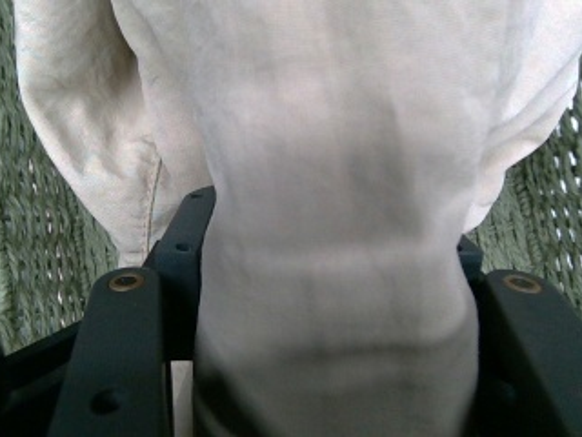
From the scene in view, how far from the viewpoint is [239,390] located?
65mm

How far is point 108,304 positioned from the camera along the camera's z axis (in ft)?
0.224

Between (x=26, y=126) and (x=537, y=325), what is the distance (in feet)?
0.730

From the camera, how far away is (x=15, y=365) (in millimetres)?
63

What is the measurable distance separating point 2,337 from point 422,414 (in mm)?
158

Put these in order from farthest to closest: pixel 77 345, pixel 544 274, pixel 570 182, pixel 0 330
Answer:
1. pixel 544 274
2. pixel 570 182
3. pixel 0 330
4. pixel 77 345

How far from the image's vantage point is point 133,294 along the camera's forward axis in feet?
0.236

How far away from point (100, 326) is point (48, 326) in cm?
14.9

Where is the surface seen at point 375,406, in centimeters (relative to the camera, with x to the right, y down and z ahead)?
(1.3, 3.0, 6.2)

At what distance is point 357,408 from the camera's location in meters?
0.063

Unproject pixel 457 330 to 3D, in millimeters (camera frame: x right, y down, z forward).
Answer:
(27, 18, 66)

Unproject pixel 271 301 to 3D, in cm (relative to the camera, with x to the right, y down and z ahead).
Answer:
(-0.3, 1.4, 6.6)

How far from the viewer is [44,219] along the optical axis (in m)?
0.192

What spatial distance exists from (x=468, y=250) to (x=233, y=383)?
2.18 inches

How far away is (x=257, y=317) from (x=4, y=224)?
0.504 feet

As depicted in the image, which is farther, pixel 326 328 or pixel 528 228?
pixel 528 228

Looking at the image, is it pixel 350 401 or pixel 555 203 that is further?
pixel 555 203

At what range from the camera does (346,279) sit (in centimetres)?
6.5

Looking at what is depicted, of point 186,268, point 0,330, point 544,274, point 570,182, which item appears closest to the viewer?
point 186,268

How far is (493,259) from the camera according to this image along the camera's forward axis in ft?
0.719

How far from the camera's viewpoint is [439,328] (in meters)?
0.065

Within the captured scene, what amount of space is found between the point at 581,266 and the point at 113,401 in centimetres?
20.8
